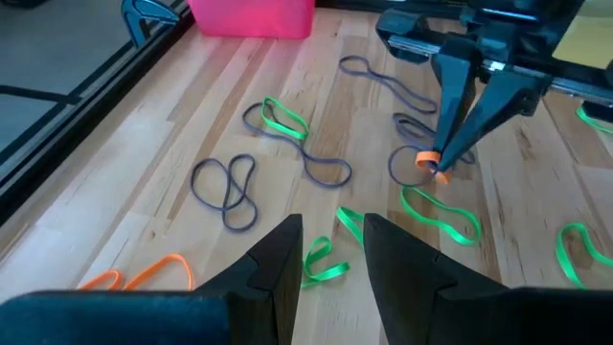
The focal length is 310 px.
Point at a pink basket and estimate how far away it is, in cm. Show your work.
Pixel: (245, 18)
Edge pixels: (195, 19), (312, 19)
Apparent size = 312 - 195 = 117 px
Actual size ≈ 16.7 cm
Distance from the camera = focal length × actual size / apparent size = 310 × 16.7 / 117 = 44.2 cm
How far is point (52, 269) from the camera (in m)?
0.23
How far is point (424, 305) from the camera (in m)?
0.06
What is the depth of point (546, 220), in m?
0.26
